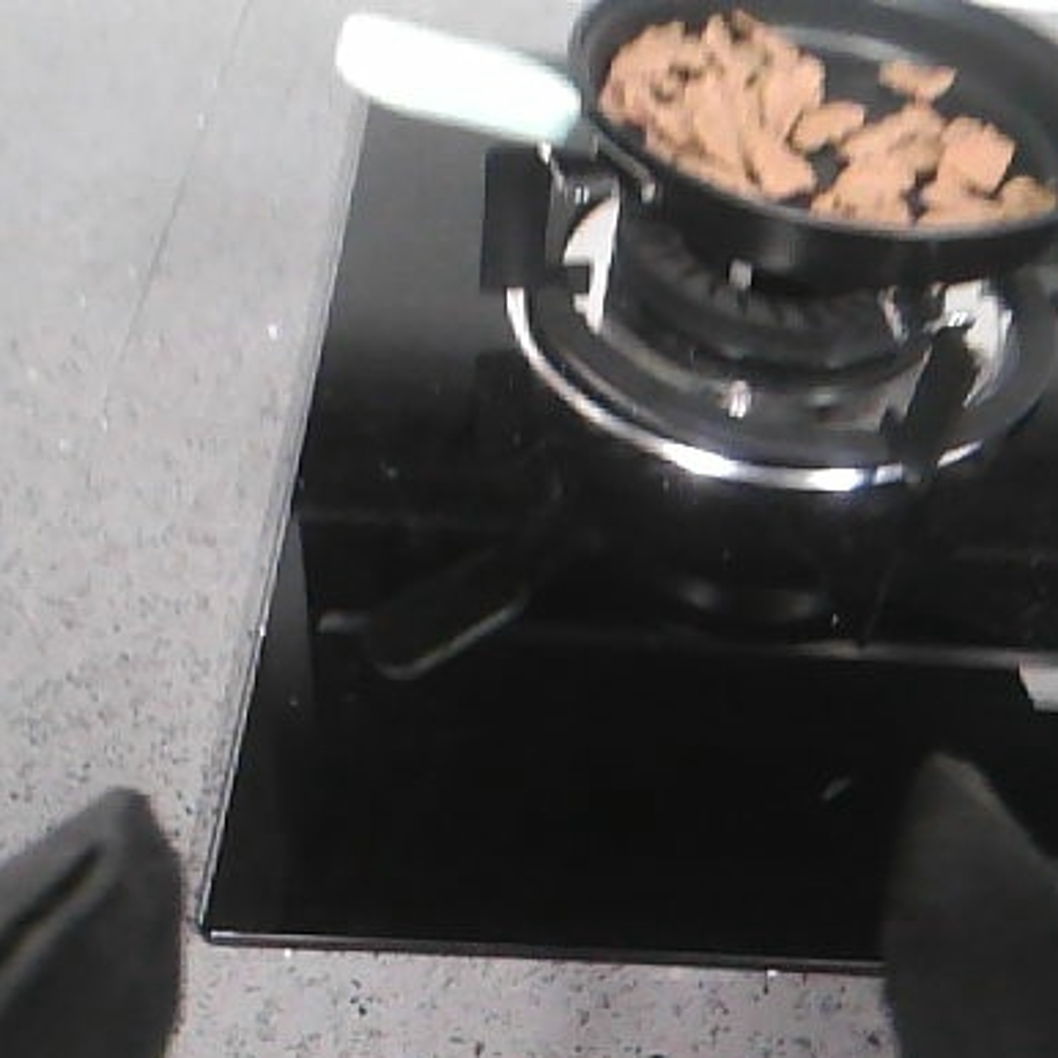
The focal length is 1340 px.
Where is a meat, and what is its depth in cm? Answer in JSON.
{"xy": [722, 97], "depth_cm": 40.2}
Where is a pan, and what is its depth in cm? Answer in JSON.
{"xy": [1026, 83], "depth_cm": 42.5}
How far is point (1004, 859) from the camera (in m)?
0.10
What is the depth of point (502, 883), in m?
0.31
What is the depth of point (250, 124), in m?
0.52
